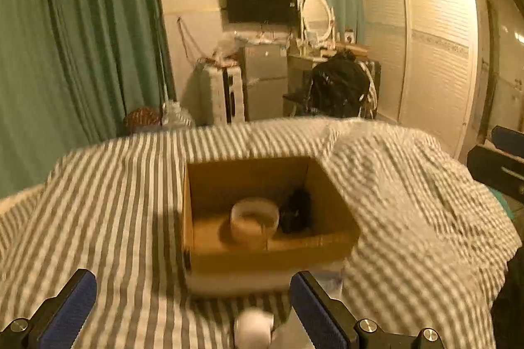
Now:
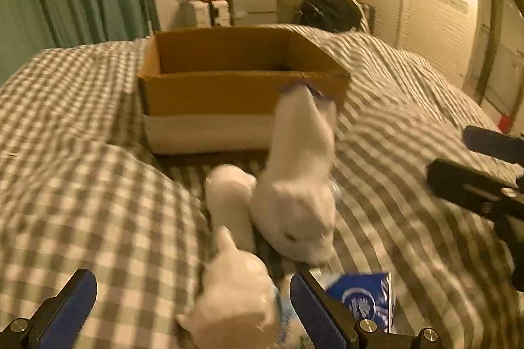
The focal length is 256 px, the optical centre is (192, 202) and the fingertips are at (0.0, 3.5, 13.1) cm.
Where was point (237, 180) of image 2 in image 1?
[259, 327]
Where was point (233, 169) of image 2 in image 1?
[256, 315]
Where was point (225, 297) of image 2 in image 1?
out of view
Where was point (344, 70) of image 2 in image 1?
[356, 218]
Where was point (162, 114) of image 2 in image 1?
[201, 273]
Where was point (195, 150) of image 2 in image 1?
[226, 293]
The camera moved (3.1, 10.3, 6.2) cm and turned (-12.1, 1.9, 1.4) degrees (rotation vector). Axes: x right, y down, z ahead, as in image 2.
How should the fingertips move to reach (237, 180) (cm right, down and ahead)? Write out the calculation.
Same point in image 1: (259, 327)
Lens distortion: too large to triangulate
Depth by eye ≈ 22.0 cm
Right of the camera = (x - centre x) · depth / focal length = (237 - 192) · 22.0 / 256 = 3.9 cm
Down from the camera = (y - centre y) · depth / focal length = (180 - 202) · 22.0 / 256 = -1.9 cm
Offset = (right, down, depth) - fingertips = (3.9, -1.9, 22.0) - (0.0, 3.5, 13.1) = (3.9, -5.4, 8.9) cm
Would the fingertips close on that exact spot? no
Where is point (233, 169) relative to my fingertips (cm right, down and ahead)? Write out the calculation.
Same point in image 1: (256, 315)
Lens distortion: too large to triangulate
Depth by eye ≈ 23.4 cm
Right of the camera = (x - centre x) · depth / focal length = (233 - 192) · 23.4 / 256 = 3.7 cm
Down from the camera = (y - centre y) · depth / focal length = (169 - 202) · 23.4 / 256 = -3.0 cm
Offset = (right, down, depth) - fingertips = (3.7, -3.0, 23.4) - (0.0, 3.5, 13.1) = (3.7, -6.5, 10.3) cm
Would the fingertips close on that exact spot? no
